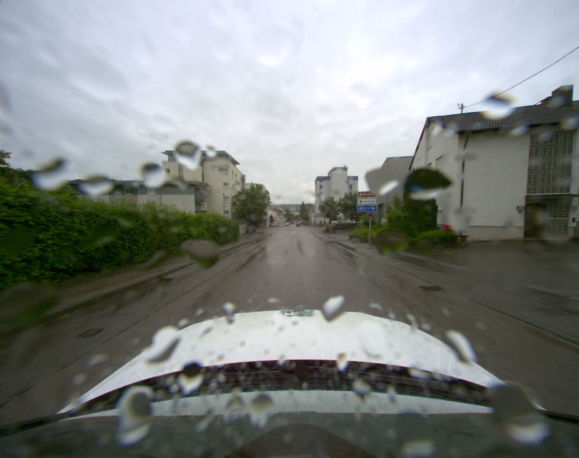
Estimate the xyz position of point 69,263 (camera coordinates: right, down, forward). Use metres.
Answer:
(-6.02, 0.94, 5.82)

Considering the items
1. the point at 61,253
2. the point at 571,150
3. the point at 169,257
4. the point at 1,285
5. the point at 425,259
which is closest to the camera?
the point at 1,285

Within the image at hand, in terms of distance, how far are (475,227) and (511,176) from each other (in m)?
3.51

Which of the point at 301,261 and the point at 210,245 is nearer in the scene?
the point at 301,261

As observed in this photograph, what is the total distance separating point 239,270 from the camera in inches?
308

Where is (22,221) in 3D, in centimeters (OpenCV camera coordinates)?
(-605, -13, 483)

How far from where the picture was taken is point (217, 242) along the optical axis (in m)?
17.2

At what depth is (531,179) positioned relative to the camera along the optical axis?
12.9 metres

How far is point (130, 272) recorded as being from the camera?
7.83 metres

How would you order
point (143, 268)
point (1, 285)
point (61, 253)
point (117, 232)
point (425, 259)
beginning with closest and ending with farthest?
point (1, 285) → point (61, 253) → point (117, 232) → point (143, 268) → point (425, 259)

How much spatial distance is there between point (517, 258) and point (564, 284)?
4.04m

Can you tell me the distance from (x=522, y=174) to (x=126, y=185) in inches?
1868

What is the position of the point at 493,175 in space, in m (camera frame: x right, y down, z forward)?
(12.37, -3.16, 13.38)

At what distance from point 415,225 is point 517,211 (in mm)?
5861

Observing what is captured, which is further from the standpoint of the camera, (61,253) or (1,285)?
(61,253)

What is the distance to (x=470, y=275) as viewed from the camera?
20.2 ft

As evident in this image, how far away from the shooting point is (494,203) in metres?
13.5

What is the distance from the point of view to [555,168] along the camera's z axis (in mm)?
12630

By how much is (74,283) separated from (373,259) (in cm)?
1072

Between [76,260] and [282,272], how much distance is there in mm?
5791

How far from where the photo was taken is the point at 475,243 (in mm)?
13878

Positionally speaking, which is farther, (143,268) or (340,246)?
(340,246)

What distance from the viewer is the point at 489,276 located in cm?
598
